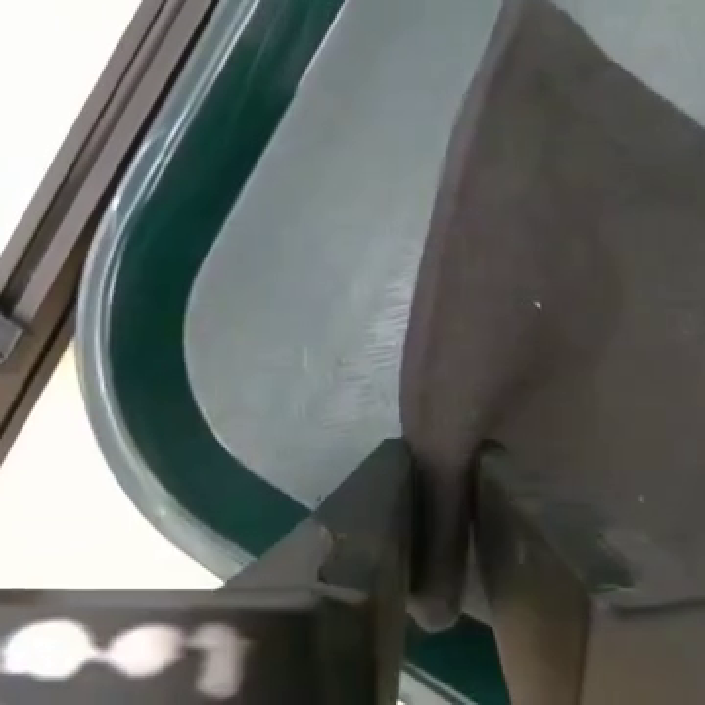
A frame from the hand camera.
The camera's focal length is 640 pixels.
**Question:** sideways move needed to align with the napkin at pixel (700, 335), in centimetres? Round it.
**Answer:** right by 6 cm

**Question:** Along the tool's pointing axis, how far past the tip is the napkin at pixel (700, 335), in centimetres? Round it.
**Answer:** around 5 cm

